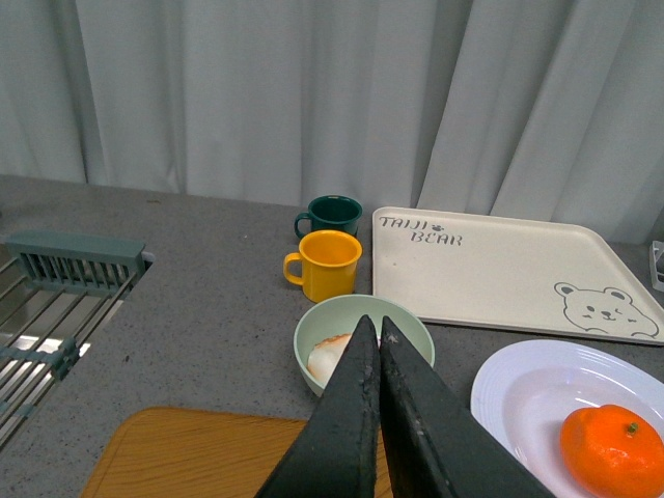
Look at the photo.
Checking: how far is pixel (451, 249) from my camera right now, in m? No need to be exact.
0.64 m.
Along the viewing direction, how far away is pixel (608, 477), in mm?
317 mm.
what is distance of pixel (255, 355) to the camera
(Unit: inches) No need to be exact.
18 in.
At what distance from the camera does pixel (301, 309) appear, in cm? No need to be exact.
51 cm.
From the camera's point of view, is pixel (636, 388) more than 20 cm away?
Yes.
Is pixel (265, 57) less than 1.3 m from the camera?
Yes.
